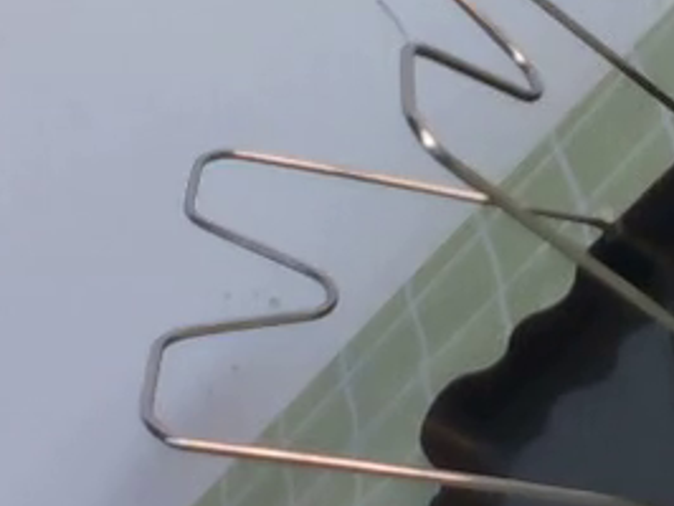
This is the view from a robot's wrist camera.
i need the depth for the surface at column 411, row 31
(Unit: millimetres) Looks like 607 millimetres.
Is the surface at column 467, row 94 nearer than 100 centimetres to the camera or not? Yes
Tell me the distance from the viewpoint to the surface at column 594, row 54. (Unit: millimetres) Looks like 614 millimetres.
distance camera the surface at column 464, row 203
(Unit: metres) 0.663 metres from the camera.
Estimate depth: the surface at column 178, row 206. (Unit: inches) Close to 25.6 inches.
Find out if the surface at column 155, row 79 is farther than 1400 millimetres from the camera No
